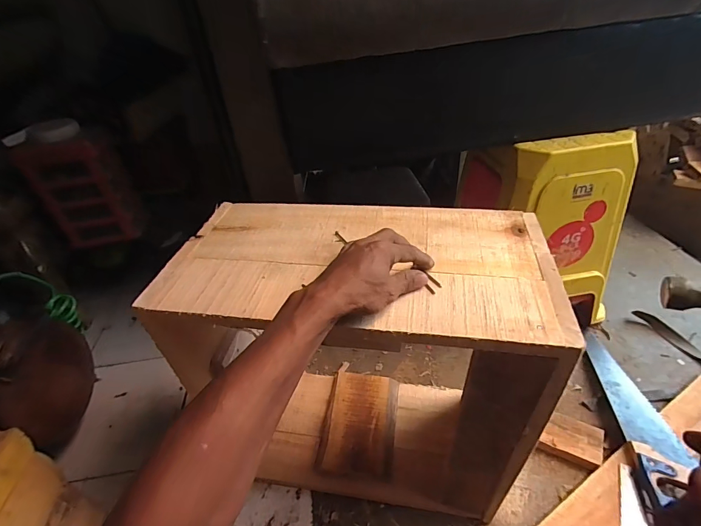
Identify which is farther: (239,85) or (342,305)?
(239,85)

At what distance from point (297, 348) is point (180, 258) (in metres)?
0.273

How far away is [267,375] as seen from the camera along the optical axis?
0.295 meters

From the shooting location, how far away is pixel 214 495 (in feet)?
0.821

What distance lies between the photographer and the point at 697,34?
0.670 m

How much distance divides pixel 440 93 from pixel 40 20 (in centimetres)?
110.1

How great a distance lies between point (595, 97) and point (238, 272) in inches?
28.93

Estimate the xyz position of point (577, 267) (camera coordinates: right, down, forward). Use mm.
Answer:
(515, 10, 848)

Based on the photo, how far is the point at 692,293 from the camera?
239mm

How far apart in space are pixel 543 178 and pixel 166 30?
3.848ft

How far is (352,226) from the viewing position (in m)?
0.532

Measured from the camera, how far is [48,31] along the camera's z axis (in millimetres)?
1027

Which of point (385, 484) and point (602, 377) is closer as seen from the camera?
point (385, 484)

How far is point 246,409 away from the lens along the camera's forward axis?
0.912ft

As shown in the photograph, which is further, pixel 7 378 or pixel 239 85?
pixel 239 85

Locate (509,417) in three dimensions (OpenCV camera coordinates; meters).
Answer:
(0.191, 0.186, 0.446)

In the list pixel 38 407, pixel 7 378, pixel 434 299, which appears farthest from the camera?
pixel 38 407

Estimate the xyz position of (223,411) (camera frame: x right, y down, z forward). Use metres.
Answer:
(-0.092, 0.108, 0.270)

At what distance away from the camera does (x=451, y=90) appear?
0.662m

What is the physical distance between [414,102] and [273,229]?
34.1 cm

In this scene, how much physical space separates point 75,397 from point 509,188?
38.70 inches

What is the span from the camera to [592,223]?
2.624ft

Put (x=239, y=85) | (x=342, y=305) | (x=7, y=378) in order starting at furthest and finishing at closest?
1. (x=239, y=85)
2. (x=7, y=378)
3. (x=342, y=305)
